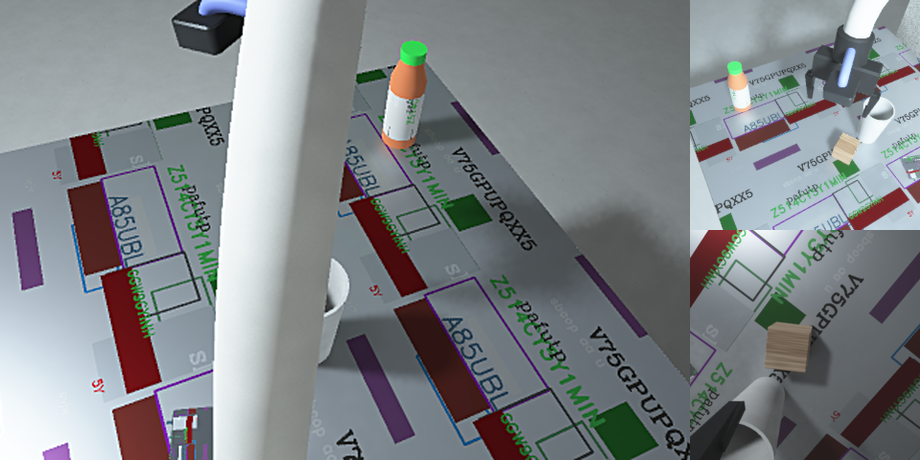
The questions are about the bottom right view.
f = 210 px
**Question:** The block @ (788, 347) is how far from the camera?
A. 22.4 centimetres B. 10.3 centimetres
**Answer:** A. 22.4 centimetres

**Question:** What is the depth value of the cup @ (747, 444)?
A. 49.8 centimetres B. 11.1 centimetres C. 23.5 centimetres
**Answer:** C. 23.5 centimetres

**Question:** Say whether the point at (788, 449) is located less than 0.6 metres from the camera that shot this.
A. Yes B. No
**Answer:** A. Yes

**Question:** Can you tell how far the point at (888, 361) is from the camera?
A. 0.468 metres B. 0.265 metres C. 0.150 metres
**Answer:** B. 0.265 metres

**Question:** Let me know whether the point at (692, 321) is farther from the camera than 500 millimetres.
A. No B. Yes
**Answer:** A. No

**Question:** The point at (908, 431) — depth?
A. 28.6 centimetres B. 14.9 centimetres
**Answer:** A. 28.6 centimetres

